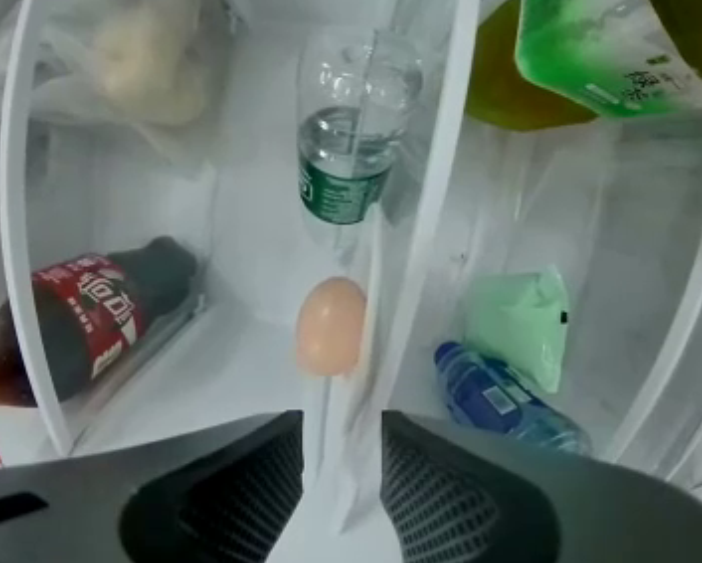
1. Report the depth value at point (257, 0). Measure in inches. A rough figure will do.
10
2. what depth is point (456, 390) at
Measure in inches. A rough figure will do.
10
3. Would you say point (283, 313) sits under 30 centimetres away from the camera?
No.
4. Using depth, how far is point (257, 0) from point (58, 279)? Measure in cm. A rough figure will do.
34
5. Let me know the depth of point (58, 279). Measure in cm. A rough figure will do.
17
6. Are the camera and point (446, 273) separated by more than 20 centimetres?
Yes.
